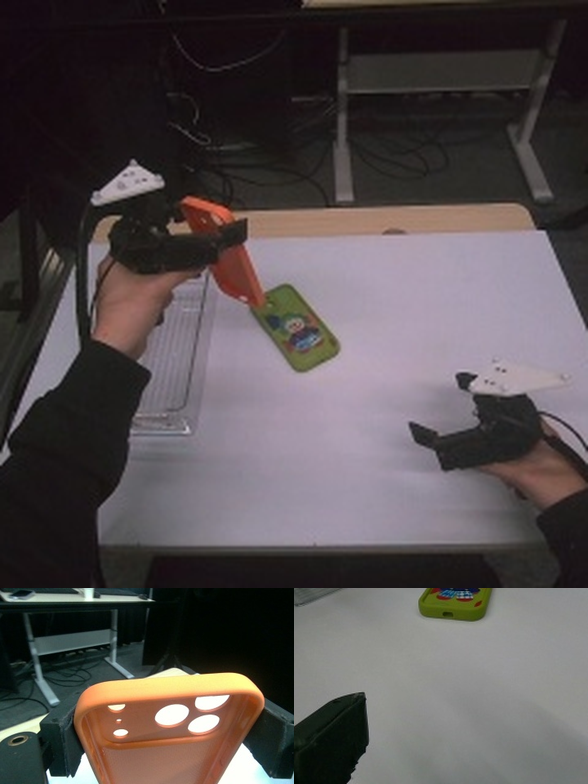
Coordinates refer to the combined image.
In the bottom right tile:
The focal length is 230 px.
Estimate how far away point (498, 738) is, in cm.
15.6
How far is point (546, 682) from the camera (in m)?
0.18
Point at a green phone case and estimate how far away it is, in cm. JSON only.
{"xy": [459, 589], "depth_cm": 27.2}
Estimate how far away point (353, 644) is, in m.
0.23
